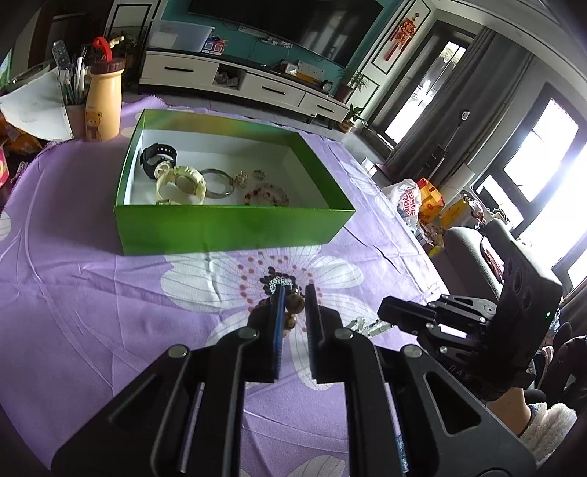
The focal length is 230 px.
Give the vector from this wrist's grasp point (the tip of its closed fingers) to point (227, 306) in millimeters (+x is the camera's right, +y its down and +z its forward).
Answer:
(-65, 39, 79)

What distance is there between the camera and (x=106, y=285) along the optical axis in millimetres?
155

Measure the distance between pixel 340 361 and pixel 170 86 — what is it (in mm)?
1987

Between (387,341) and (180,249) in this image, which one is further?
(387,341)

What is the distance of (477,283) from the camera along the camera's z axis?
0.799m

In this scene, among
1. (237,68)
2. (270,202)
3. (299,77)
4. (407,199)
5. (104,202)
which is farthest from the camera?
(299,77)

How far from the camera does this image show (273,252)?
281 mm

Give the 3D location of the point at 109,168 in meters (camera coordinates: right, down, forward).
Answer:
(-0.265, -0.092, 0.234)

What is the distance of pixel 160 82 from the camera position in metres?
1.208

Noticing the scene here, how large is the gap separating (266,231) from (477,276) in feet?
3.593

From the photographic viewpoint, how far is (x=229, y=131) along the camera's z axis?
336mm

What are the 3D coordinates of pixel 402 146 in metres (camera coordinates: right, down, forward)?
(1.202, -0.951, 2.153)

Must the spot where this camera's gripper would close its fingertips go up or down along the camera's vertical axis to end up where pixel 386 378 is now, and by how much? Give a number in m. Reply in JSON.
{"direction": "down", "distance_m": 0.020}

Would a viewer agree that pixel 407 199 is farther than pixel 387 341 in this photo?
Yes

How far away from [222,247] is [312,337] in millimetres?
184

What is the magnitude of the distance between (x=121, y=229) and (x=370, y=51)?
9.152 feet

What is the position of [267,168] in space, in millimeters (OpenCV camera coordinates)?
(-47, -116, 397)

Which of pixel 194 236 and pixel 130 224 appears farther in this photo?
pixel 194 236

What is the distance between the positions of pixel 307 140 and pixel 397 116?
2802mm

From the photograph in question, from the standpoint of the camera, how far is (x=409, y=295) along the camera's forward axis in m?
0.352

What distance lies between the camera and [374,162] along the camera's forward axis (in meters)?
2.322

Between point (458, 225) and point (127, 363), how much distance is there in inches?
71.28

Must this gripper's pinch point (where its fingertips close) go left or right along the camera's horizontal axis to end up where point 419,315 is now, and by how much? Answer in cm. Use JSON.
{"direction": "right", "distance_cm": 10.8}

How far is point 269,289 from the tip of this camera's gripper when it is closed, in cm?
12.1

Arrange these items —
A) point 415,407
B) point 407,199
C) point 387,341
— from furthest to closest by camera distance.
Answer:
point 407,199 → point 387,341 → point 415,407

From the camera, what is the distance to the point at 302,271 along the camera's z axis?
283mm

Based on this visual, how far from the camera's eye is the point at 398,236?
0.470m
